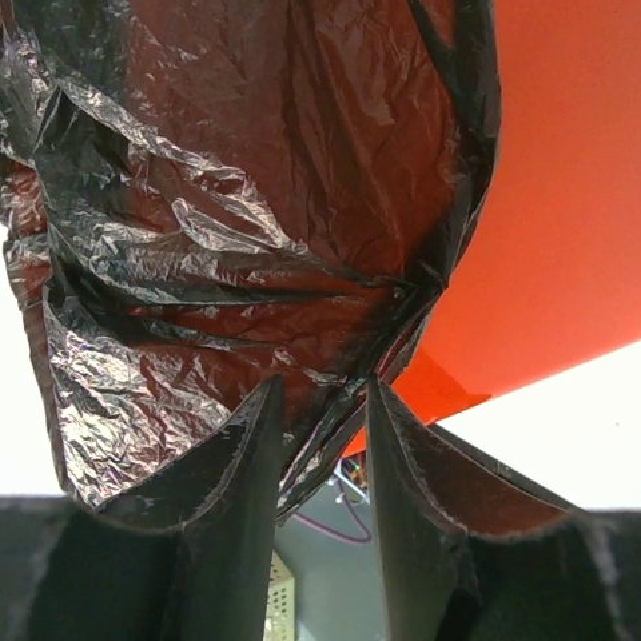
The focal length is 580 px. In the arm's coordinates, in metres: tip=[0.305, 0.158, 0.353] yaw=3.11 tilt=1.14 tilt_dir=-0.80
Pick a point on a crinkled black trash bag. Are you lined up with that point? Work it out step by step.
Crinkled black trash bag: at (199, 227)
Where the gripper would land if it went straight down: (333, 383)
Gap right in the image ≈ -0.013 m
Gap up in the image ≈ 0.041 m
Image right, in the arm's axes = (cos(yaw), sin(yaw)) = (cos(3.11), sin(3.11)) = (-1.000, 0.032)
Image up, in the arm's axes = (-sin(yaw), cos(yaw)) = (-0.032, -1.000)
Move = gap right × image right + gap up × image up = -0.013 × (-1.000, 0.032) + 0.041 × (-0.032, -1.000) = (0.012, -0.041) m
New position = tip + move = (0.305, 0.158) + (0.012, -0.041) = (0.317, 0.117) m
Length of the move = √(0.012² + (-0.041)²) = 0.043 m
Lined up (within 0.02 m)? 0.043 ≥ 0.02, so no
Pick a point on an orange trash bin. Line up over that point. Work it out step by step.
Orange trash bin: at (586, 200)
Where the gripper would land if it went straight down: (333, 383)
Gap right in the image ≈ -0.054 m, after correcting for the viewing angle (in raw pixels, the point is right of the landing spot)
Gap up in the image ≈ 0.046 m
Image right, in the arm's axes = (cos(yaw), sin(yaw)) = (cos(3.11), sin(3.11)) = (-1.000, 0.032)
Image up, in the arm's axes = (-sin(yaw), cos(yaw)) = (-0.032, -1.000)
Move = gap right × image right + gap up × image up = -0.054 × (-1.000, 0.032) + 0.046 × (-0.032, -1.000) = (0.053, -0.048) m
New position = tip + move = (0.305, 0.158) + (0.053, -0.048) = (0.358, 0.110) m
Length of the move = √(0.053² + (-0.048)²) = 0.072 m
Lined up before the move (within 0.02 m)? 0.072 ≥ 0.02, so no
